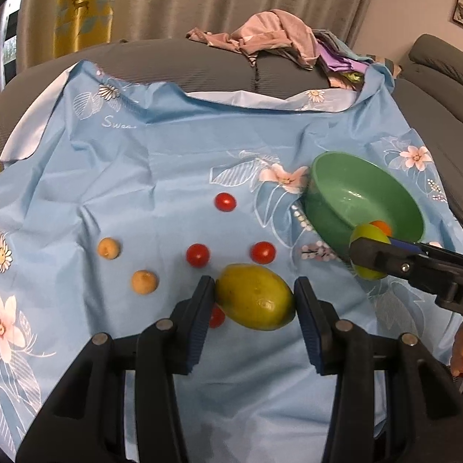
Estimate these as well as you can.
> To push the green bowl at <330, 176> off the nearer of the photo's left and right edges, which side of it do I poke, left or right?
left
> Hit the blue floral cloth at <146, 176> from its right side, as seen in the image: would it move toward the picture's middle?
no
